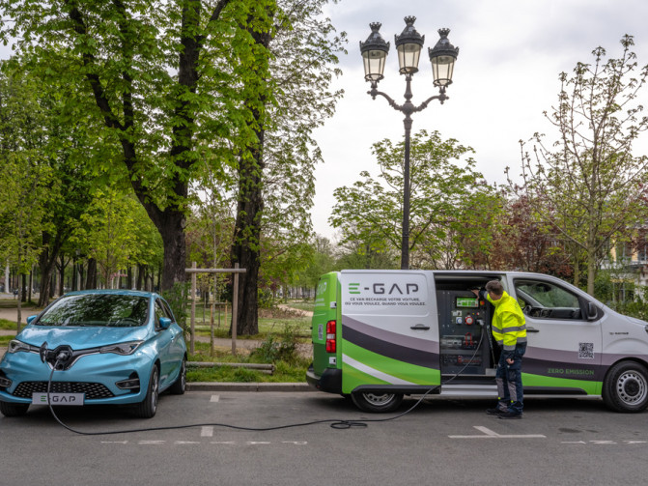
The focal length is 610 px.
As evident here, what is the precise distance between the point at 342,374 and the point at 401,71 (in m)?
6.47

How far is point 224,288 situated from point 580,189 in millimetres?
21074

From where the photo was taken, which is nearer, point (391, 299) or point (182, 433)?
point (182, 433)

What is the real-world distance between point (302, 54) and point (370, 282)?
47.0 ft

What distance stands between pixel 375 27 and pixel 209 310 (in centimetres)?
3775

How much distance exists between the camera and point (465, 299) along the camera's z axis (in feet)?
30.1

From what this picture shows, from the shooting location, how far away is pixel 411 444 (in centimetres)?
664

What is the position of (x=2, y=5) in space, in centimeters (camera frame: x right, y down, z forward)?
(-659, -487, 1247)

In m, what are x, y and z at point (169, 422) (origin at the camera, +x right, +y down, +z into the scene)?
(-1.91, 2.22, 7.54)

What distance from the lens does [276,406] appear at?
29.7 ft

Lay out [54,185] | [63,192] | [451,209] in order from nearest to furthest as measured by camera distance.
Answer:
1. [451,209]
2. [54,185]
3. [63,192]

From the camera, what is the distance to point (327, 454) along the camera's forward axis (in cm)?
616

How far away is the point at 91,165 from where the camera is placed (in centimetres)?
1233

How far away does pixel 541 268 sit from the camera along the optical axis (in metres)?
27.7

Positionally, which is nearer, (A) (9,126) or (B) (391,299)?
(B) (391,299)

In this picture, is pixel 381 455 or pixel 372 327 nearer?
pixel 381 455

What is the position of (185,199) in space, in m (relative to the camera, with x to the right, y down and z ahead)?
(-2.88, -0.91, 12.71)

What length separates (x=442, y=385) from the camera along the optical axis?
8.52 meters

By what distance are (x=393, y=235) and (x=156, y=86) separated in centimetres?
979

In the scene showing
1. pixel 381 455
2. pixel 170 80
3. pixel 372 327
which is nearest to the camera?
pixel 381 455

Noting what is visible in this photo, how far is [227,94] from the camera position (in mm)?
12108

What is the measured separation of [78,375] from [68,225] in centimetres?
3195

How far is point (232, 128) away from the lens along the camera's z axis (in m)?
12.8
